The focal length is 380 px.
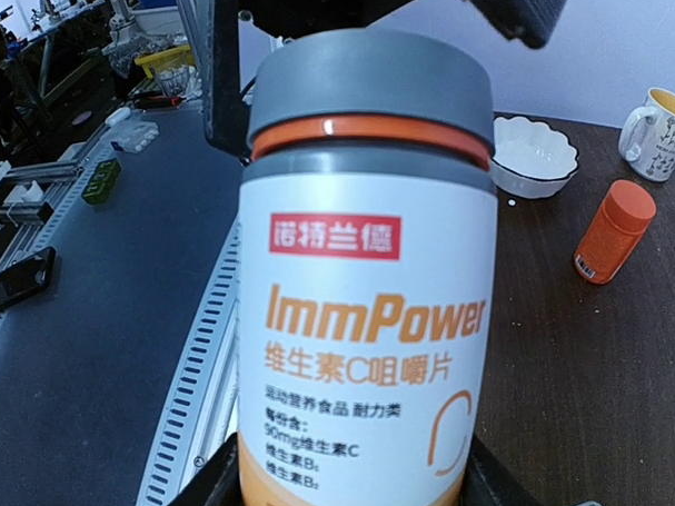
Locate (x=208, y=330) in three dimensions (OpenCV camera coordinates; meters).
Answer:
(-0.130, 0.079, 0.362)

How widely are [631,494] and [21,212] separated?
3.006 ft

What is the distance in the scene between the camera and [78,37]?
2.945 m

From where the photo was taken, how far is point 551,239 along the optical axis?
0.386 metres

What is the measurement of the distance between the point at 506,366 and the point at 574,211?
23.3 cm

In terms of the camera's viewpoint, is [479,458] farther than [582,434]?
No

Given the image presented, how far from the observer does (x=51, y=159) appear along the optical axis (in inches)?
86.26

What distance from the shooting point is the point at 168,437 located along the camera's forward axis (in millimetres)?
294

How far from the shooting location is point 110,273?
42.2cm

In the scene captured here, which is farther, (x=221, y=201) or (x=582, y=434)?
(x=221, y=201)

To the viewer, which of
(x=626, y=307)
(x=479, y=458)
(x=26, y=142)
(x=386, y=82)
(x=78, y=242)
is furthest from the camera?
(x=26, y=142)

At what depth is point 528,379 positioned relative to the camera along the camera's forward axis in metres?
0.296

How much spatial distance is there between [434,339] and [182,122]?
0.694m

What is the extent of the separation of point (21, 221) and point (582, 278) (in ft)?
2.828

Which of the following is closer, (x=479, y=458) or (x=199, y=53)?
(x=479, y=458)

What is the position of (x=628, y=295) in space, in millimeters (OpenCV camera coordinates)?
(320, 47, 328)

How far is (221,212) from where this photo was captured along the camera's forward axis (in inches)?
18.28

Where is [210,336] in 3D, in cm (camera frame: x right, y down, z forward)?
(-12.7, 8.3, 35.7)

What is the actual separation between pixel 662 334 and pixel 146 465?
532mm

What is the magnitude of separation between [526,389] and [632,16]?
1.990 feet

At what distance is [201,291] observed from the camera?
1.284 ft

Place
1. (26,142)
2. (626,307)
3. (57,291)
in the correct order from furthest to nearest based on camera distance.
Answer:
(26,142) > (57,291) > (626,307)

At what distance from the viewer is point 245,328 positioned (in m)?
0.062
